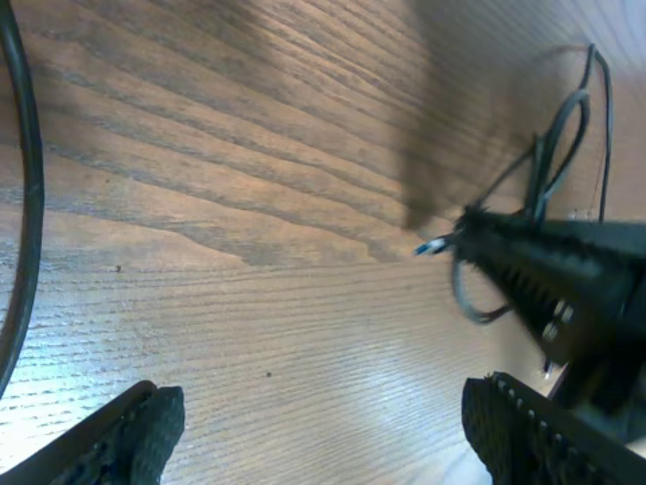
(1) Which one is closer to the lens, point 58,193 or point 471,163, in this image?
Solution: From the camera's viewpoint, the closer of point 58,193 and point 471,163 is point 58,193.
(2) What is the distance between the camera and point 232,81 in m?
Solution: Point 232,81 sits 0.164 metres from the camera.
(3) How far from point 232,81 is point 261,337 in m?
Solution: A string stretched from point 261,337 to point 232,81 would measure 0.112 metres.
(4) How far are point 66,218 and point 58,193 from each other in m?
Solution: The real-world distance between point 66,218 and point 58,193 is approximately 0.008 metres.
